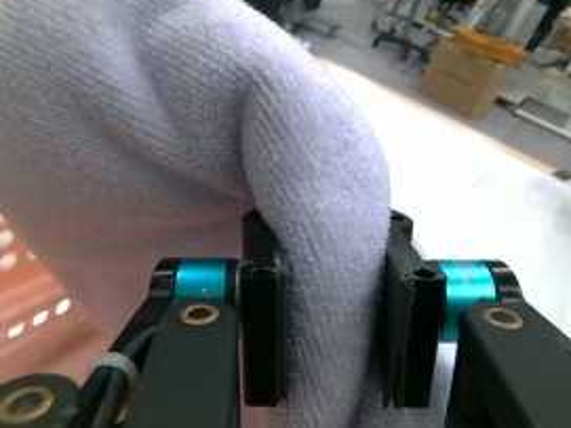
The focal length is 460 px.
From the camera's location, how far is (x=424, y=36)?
3.884 metres

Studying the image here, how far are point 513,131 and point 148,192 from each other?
3245 mm

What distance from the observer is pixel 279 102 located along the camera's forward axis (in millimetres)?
82

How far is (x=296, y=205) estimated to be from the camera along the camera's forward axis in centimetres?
8.2

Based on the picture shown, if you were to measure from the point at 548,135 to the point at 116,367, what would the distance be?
3.540 meters

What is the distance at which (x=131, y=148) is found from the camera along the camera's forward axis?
0.091 meters

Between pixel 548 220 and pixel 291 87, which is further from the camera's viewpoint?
pixel 548 220

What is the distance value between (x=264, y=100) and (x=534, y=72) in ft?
14.745

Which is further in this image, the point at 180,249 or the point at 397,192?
the point at 397,192

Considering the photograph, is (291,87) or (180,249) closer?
(291,87)

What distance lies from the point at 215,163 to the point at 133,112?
0.018 meters

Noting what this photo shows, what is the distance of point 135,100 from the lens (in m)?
0.086

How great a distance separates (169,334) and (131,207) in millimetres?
40

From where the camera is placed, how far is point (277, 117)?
0.082 meters

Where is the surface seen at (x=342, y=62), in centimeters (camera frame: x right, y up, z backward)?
(37.2, 99.8, -303.3)

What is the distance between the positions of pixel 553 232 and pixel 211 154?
1.679 feet

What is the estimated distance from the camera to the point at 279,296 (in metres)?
0.077

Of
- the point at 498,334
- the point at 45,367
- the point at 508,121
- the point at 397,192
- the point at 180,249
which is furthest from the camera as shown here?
the point at 508,121

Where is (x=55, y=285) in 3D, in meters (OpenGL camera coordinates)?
(-0.133, -0.042, -0.261)

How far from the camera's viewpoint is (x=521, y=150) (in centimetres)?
267.8

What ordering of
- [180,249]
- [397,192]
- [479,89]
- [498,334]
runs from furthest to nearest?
[479,89], [397,192], [180,249], [498,334]

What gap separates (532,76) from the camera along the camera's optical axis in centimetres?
381.4

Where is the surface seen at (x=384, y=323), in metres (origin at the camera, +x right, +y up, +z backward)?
(0.019, -0.021, -0.086)
